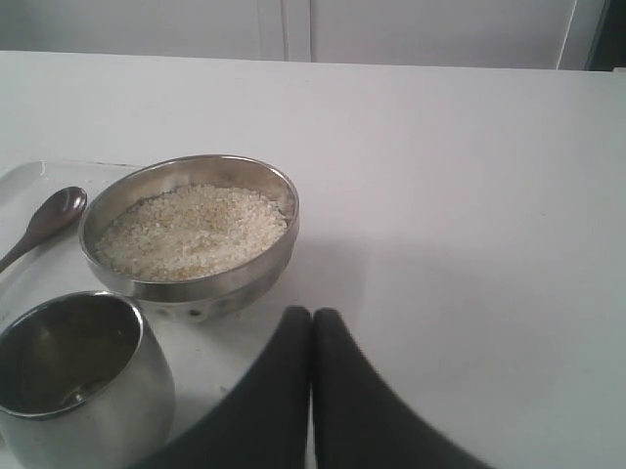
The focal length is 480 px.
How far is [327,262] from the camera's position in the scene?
380mm

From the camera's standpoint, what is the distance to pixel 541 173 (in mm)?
469

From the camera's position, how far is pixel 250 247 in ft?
1.09

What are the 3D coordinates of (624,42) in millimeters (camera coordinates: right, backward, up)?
(586, -909, 318)

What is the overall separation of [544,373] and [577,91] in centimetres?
44.7

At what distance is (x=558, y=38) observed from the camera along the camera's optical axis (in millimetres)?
930

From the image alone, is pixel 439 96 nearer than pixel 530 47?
Yes

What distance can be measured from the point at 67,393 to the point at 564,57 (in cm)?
100.7

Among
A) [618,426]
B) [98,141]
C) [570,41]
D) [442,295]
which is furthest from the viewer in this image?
[570,41]

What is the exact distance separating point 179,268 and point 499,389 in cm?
21.3

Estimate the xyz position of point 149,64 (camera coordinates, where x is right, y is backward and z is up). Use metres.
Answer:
(-0.252, -0.752, 0.228)

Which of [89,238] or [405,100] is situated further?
[405,100]

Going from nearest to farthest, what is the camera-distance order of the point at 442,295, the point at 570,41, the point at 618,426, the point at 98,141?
the point at 618,426, the point at 442,295, the point at 98,141, the point at 570,41

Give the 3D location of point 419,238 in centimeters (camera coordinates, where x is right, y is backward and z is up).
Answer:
(8.9, -39.8, -2.2)

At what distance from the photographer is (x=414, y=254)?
1.255 feet

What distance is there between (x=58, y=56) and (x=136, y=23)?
271mm

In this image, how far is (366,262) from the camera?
37.7 cm

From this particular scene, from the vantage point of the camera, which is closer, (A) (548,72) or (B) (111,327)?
(B) (111,327)

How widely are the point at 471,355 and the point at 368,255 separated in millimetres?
111

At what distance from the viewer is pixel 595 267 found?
14.37 inches

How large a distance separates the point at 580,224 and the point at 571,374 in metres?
0.16

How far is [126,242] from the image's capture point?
1.093ft

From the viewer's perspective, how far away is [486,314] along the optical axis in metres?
0.33
